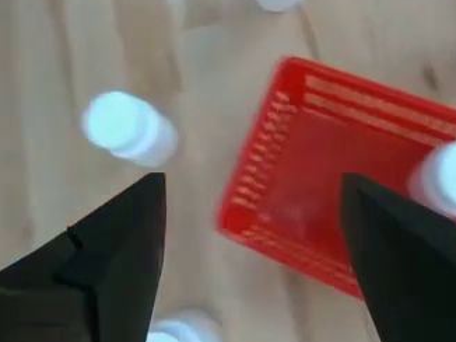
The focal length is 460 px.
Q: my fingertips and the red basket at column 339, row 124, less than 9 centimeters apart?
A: No.
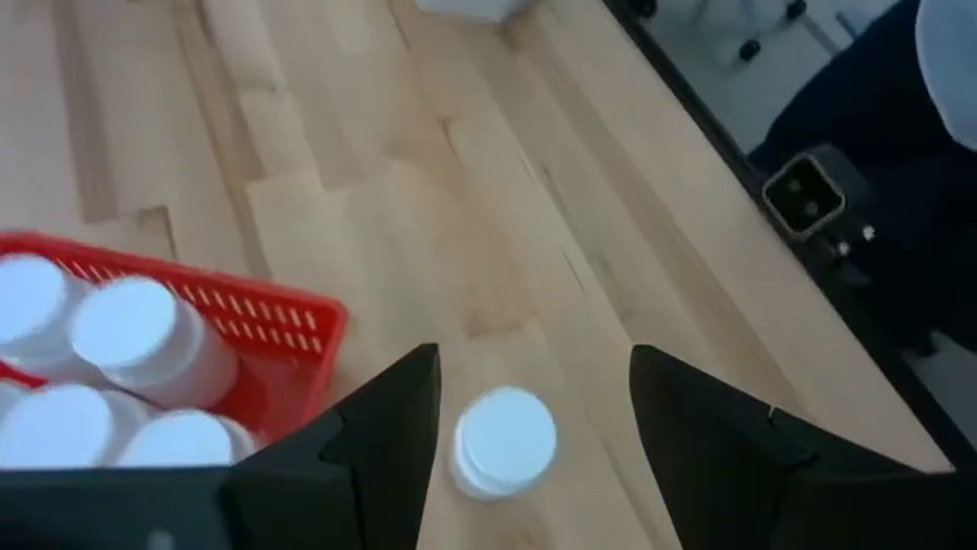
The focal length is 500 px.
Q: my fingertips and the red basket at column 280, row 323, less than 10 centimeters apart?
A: No.
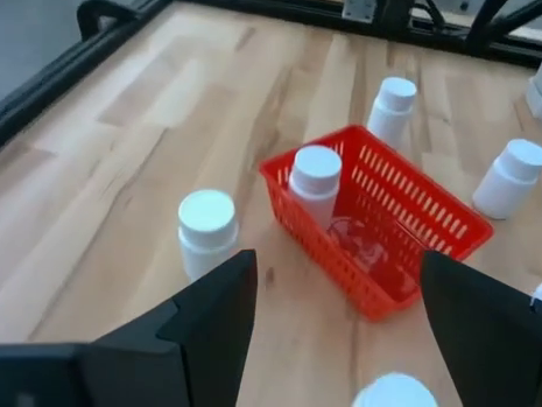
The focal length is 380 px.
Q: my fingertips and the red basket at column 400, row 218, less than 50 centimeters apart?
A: Yes.
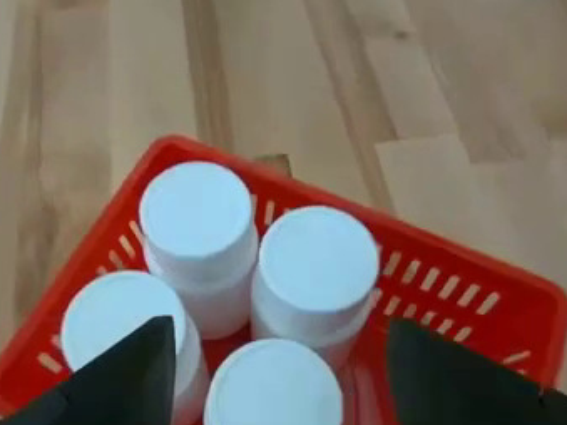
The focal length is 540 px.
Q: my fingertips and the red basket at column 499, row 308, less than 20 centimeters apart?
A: Yes.
